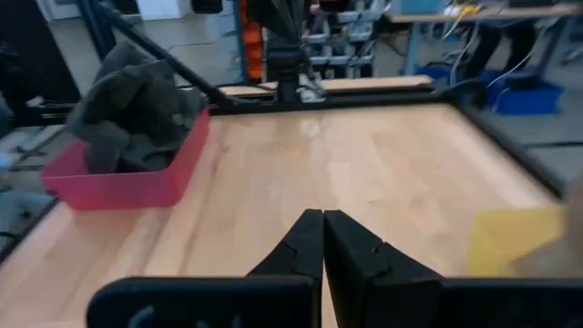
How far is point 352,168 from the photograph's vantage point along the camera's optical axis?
0.49 metres

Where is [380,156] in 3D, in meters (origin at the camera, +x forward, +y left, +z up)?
(0.511, -0.150, 0.017)

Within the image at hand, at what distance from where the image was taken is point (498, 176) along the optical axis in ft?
1.48

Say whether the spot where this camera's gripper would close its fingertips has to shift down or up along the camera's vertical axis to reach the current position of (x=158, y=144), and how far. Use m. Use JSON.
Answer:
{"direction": "up", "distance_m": 0.048}

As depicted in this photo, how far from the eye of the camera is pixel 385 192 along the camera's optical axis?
43.3 centimetres

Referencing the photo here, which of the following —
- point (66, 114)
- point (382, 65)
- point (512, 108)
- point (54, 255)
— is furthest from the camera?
point (382, 65)

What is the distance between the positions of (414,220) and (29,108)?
817mm

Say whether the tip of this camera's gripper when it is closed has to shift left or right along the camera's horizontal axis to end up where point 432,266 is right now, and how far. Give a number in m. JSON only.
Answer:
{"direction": "right", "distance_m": 0.145}

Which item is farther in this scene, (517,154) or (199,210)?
(517,154)

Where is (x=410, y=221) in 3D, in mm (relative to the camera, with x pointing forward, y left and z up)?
(384, -152, -72)

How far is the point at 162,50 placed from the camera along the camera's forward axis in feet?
1.98

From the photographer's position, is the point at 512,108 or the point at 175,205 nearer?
the point at 175,205

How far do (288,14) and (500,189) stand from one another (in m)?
0.38

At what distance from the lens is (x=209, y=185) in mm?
466

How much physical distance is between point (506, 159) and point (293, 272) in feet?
1.82

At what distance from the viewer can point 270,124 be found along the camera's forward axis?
0.63m

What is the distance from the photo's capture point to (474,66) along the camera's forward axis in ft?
8.95

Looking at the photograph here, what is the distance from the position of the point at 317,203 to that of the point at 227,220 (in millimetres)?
127

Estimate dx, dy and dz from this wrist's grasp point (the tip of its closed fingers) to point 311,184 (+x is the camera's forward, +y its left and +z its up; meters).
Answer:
(0.347, -0.018, -0.010)

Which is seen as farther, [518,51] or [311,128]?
[518,51]

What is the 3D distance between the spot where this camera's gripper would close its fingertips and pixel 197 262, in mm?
284

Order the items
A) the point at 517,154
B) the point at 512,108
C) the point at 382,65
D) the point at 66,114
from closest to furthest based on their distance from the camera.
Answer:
the point at 517,154
the point at 66,114
the point at 512,108
the point at 382,65

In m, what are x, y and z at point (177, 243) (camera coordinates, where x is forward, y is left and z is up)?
(0.372, 0.147, -0.098)

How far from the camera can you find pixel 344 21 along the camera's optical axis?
6.790 ft

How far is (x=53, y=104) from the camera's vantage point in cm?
69.3

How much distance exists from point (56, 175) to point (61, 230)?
76 mm
